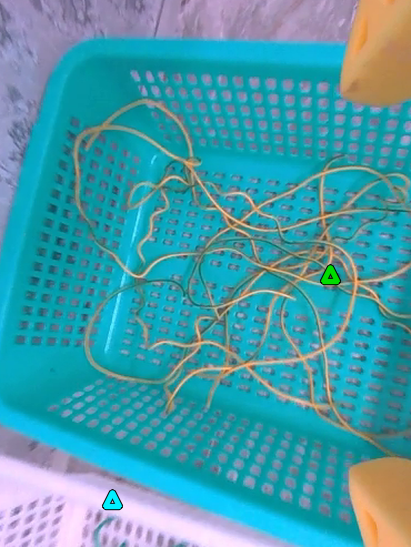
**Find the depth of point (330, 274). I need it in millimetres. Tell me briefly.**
The camera is separated from point (330, 274) by 313 mm.

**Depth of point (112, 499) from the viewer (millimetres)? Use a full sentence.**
The distance between the camera and point (112, 499) comes out to 243 mm.

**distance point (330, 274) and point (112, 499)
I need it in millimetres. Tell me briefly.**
The distance separating point (330, 274) and point (112, 499) is roughly 205 mm.

